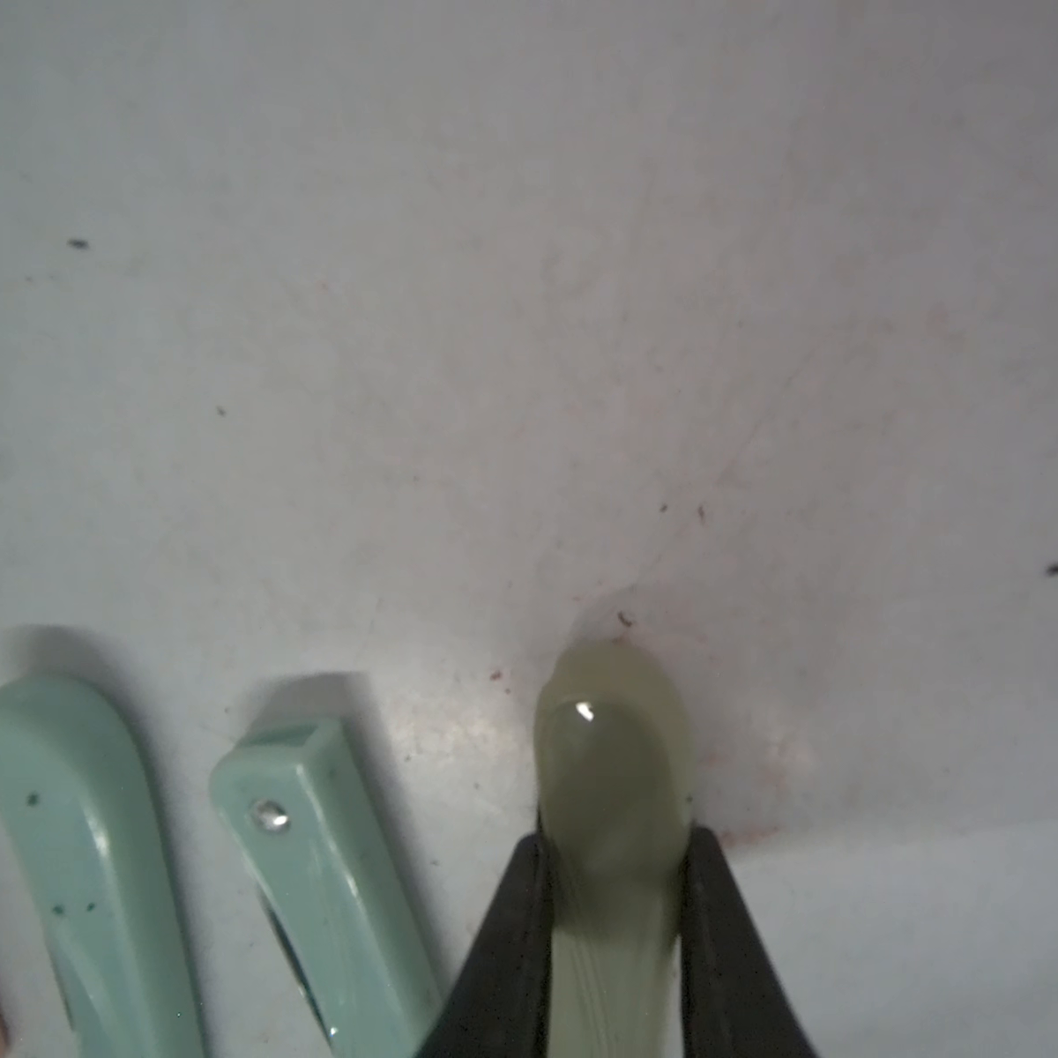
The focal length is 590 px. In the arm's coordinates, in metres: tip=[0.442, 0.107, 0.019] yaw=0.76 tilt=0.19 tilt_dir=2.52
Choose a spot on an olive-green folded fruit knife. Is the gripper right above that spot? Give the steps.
Olive-green folded fruit knife: at (606, 733)
Spot straight below the gripper: (617, 867)
Error right in the image: about -0.002 m
Error up in the image: about 0.025 m
Image right, in the arm's axes = (cos(yaw), sin(yaw)) = (cos(0.76), sin(0.76)) = (0.725, 0.689)
Image up, in the arm's axes = (-sin(yaw), cos(yaw)) = (-0.689, 0.725)
Move = error right * image right + error up * image up = -0.002 * (0.725, 0.689) + 0.025 * (-0.689, 0.725) = (-0.019, 0.017) m
New position = tip + move = (0.442, 0.107) + (-0.019, 0.017) = (0.423, 0.124) m
Distance to move = sqrt((-0.019)^2 + 0.017^2) = 0.025 m
Lined up (within 0.02 m)? 0.025 >= 0.02, so no
